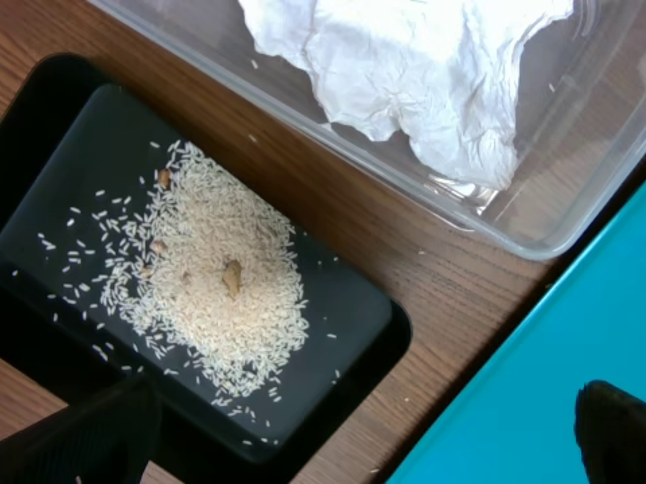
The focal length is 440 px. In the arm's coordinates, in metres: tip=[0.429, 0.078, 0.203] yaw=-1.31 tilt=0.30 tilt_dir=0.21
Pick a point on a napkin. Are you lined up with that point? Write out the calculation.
Napkin: pixel (408, 67)
Spot straight below the gripper: (365, 246)
Error right in the image ~ 0.025 m
Error up in the image ~ 0.113 m
Image right, in the arm's axes = (cos(yaw), sin(yaw)) = (cos(-1.31), sin(-1.31)) = (0.258, -0.966)
Image up, in the arm's axes = (-sin(yaw), cos(yaw)) = (0.966, 0.258)
Move = error right * image right + error up * image up = 0.025 * (0.258, -0.966) + 0.113 * (0.966, 0.258) = (0.116, 0.005) m
New position = tip + move = (0.429, 0.078) + (0.116, 0.005) = (0.545, 0.083) m
Distance to move = sqrt(0.116**2 + 0.005**2) = 0.116 m
Lined up (within 0.02 m)? 0.116 >= 0.02, so no
